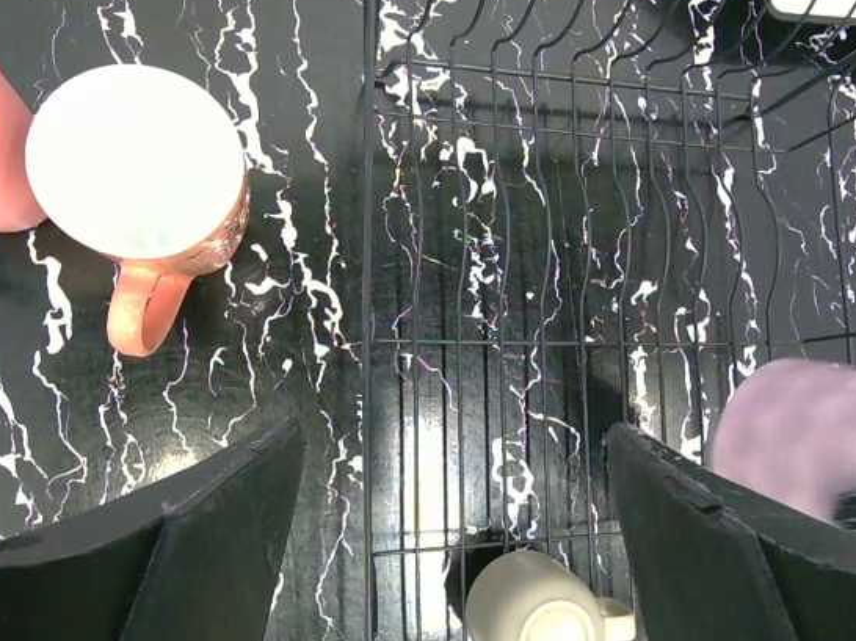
[request] Which vertical edge of the frame is the closest one to the mug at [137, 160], left or right? Return JSON.
[reply] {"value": "left"}
[request] Should a rope on the mug be pulled rightwards to centre it in the frame? Return JSON.
[reply] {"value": "yes"}
